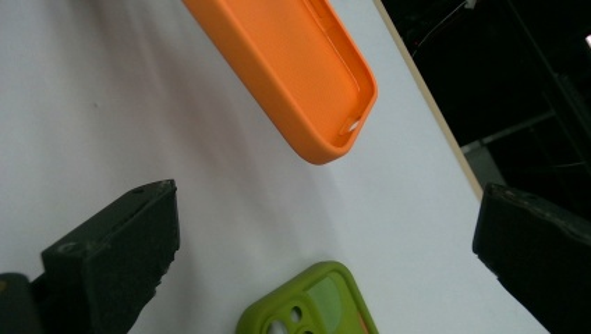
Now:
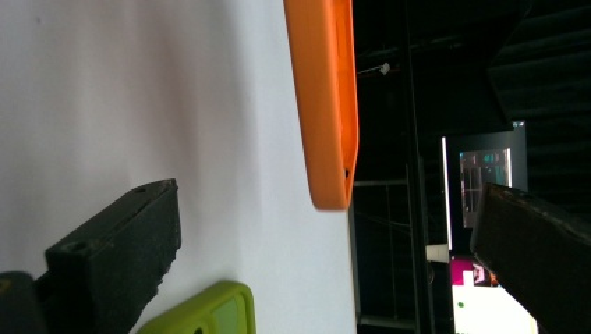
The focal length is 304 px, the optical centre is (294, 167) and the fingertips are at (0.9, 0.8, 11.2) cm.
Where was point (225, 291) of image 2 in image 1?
[316, 271]
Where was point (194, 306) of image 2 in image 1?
[286, 288]
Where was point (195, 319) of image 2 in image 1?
[288, 298]
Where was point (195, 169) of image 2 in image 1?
[254, 171]
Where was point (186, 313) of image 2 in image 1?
[279, 295]
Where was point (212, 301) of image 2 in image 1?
[303, 281]
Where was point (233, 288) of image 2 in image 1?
[323, 267]
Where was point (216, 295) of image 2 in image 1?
[308, 276]
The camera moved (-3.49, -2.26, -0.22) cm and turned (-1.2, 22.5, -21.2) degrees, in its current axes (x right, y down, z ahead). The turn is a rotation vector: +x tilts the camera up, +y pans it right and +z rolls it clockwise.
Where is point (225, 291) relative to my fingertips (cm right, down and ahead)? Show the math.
Match in image 1: (316, 271)
Lens distortion: small
With the camera's turn undone = (316, 271) rotated by (1.2, -22.5, 21.2) degrees = (154, 249)
Disparity in x = 154 − 225 = -71 px
Pixels from centre = 154 − 294 = -140 px
Depth = (focal length × move right − pixels from centre × move ahead) / disparity = (304 × (-3.49) − (-140) × (-0.22)) / (-71) = (-1060.96 − 30.8) / (-71) = -1091.76 / (-71) = 15.4 cm
Right of the camera = (x − centre x) × depth / focal length = (225 − 294) × 15.4 / 304 = -3.5 cm
Down from the camera = (y − centre y) × depth / focal length = (291 − 167) × 15.4 / 304 = 6.3 cm
Offset = (right, down, depth) − fingertips = (-3.5, 6.3, 15.4) − (0.9, 0.8, 11.2) = (-4.4, 5.5, 4.2) cm
Would closing now pinch that exact spot? no
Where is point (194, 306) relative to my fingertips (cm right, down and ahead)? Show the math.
Match in image 1: (286, 288)
Lens distortion: small
With the camera's turn undone = (286, 288) rotated by (1.2, -22.5, 21.2) degrees = (112, 259)
Disparity in x = 112 − 194 = -82 px
Pixels from centre = 112 − 294 = -182 px
Depth = (focal length × move right − pixels from centre × move ahead) / disparity = (304 × (-3.49) − (-182) × (-0.22)) / (-82) = (-1060.96 − 40.04) / (-82) = -1101 / (-82) = 13.4 cm
Right of the camera = (x − centre x) × depth / focal length = (194 − 294) × 13.4 / 304 = -4.4 cm
Down from the camera = (y − centre y) × depth / focal length = (306 − 167) × 13.4 / 304 = 6.1 cm
Offset = (right, down, depth) − fingertips = (-4.4, 6.1, 13.4) − (0.9, 0.8, 11.2) = (-5.3, 5.3, 2.2) cm
Would closing now pinch that exact spot? no
